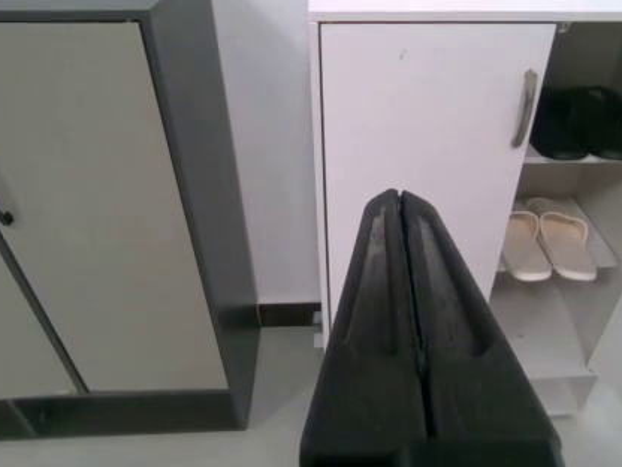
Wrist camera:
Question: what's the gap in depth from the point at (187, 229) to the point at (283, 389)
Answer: 38.3 cm

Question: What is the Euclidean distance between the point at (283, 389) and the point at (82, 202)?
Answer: 58.5 cm

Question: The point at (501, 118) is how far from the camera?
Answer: 54.4 cm

